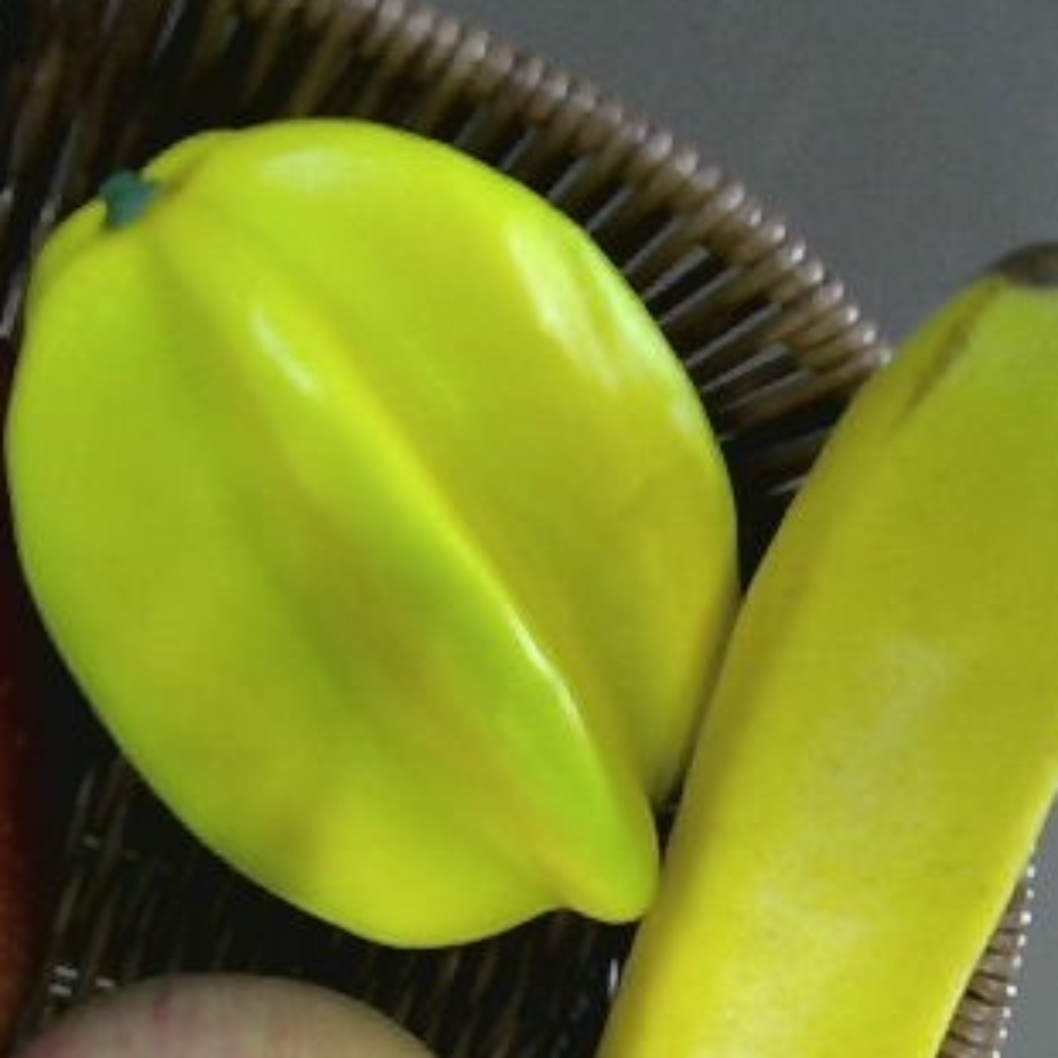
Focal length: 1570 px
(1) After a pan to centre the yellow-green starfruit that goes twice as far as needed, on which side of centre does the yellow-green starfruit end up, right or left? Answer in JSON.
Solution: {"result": "right"}
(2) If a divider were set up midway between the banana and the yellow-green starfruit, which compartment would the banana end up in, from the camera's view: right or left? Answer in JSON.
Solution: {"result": "right"}
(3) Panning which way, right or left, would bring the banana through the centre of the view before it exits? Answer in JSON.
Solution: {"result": "right"}
